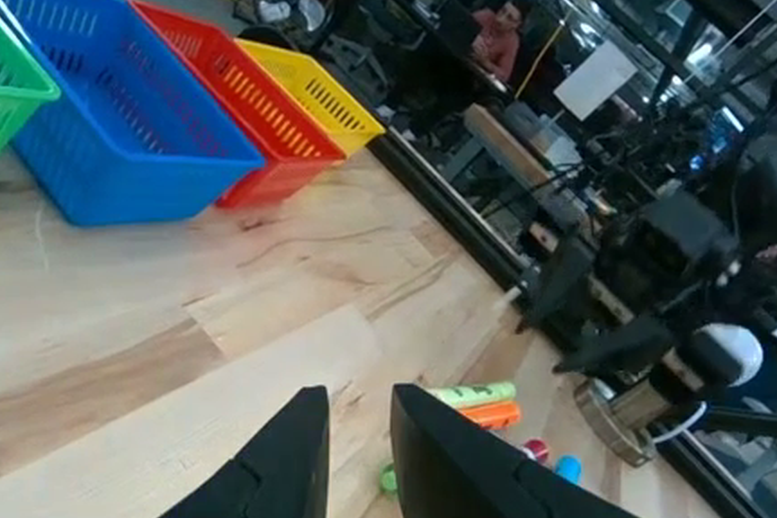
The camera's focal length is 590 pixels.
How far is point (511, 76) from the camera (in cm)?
366.2
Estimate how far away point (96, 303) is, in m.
0.26
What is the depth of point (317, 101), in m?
0.61
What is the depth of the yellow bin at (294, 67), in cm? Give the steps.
True size: about 12.5 cm
Edges: (271, 47), (365, 141)
Size in the image = sqrt((365 - 271)^2 + (141 - 47)^2) = 133 px
Depth = focal length * true size / size in the image = 590 * 12.5 / 133 = 55.5 cm
